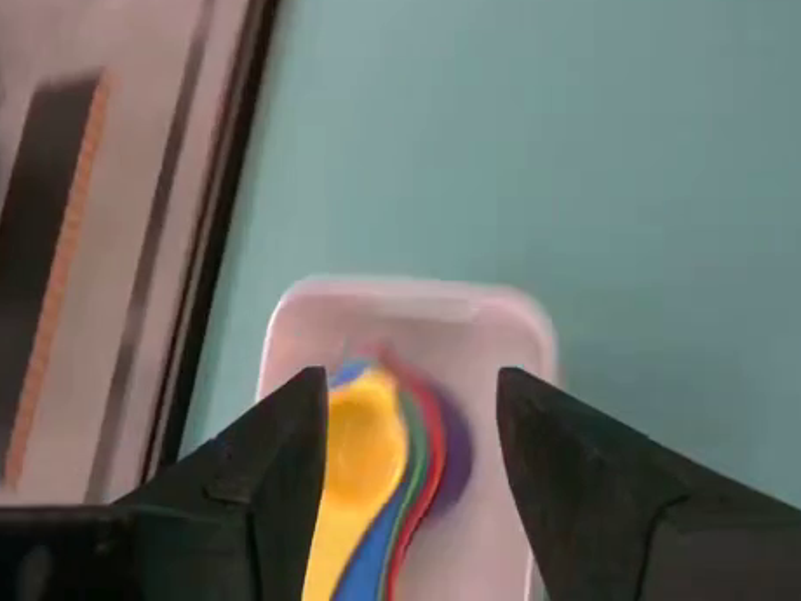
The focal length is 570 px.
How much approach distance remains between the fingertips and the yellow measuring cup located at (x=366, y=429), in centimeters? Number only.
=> 12.2
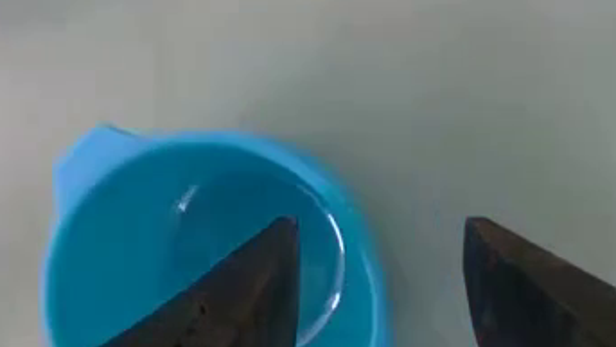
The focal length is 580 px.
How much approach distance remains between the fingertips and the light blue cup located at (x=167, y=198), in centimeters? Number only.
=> 3.8
